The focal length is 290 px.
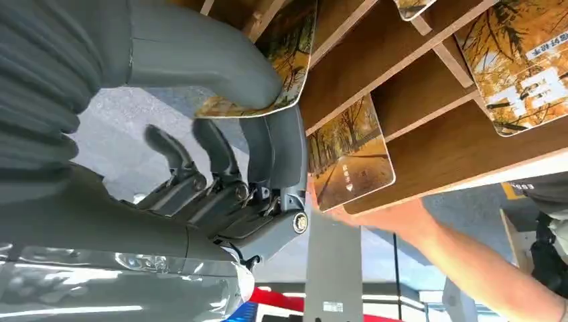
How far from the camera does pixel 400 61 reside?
4.93 inches

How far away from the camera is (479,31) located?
124 mm

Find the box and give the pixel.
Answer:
[435, 127]

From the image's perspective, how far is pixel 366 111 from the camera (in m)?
0.158

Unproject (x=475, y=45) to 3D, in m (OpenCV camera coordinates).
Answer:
(0.083, -0.051, 0.124)

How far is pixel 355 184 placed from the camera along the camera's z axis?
0.525ft

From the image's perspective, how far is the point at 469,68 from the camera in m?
0.125

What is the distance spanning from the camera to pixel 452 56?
0.120m

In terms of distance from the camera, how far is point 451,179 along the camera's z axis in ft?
0.475

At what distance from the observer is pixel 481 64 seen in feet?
0.401
